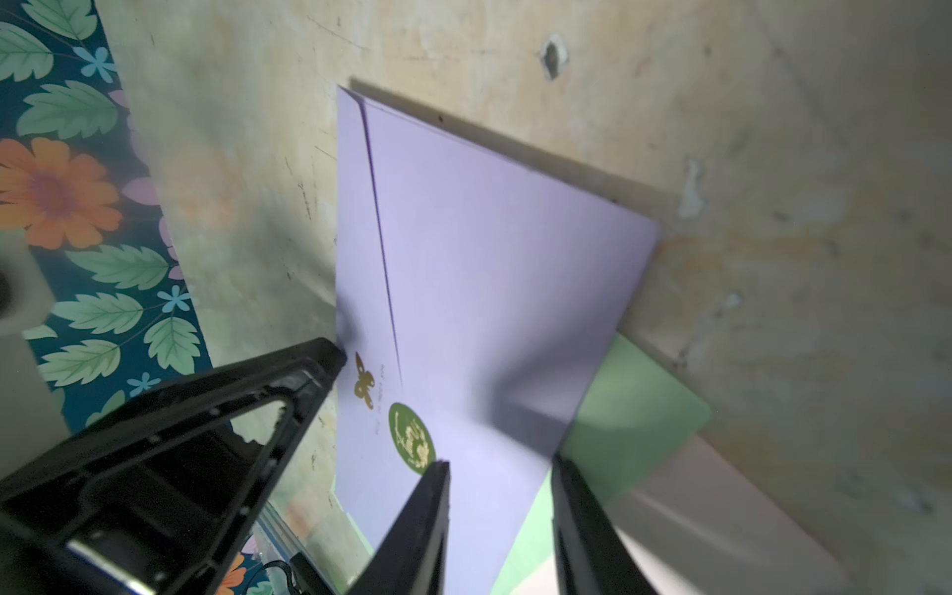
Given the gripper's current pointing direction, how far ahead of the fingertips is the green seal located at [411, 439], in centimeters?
4 cm.
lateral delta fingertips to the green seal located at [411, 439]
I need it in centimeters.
Left 3 cm.
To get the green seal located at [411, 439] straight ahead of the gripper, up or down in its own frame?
Down.
